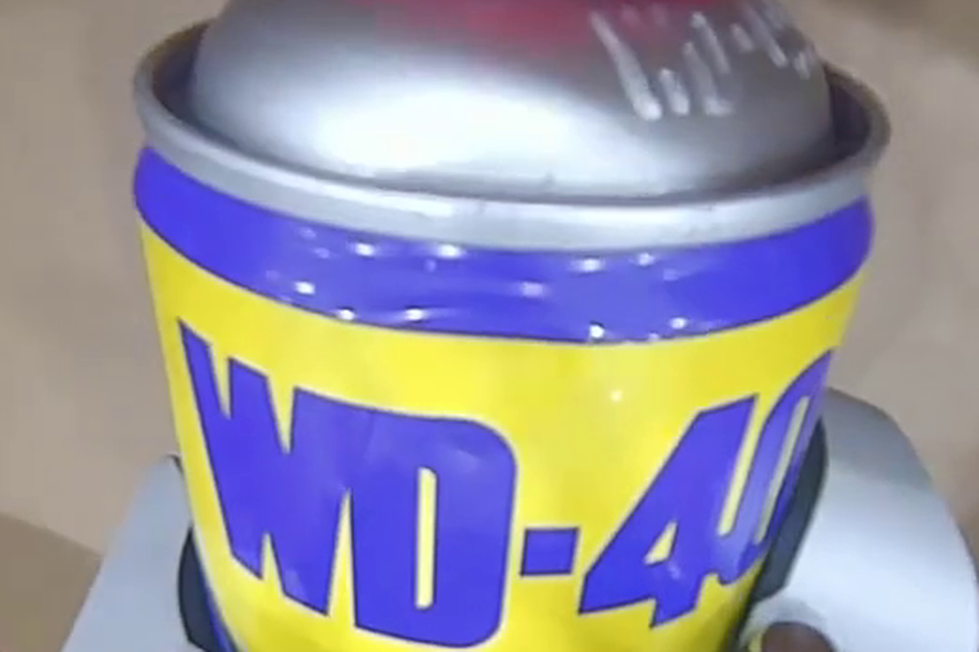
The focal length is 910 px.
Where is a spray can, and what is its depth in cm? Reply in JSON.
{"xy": [498, 195], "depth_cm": 5.9}
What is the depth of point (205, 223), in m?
0.065
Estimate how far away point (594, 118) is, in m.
0.060
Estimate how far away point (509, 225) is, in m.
0.059
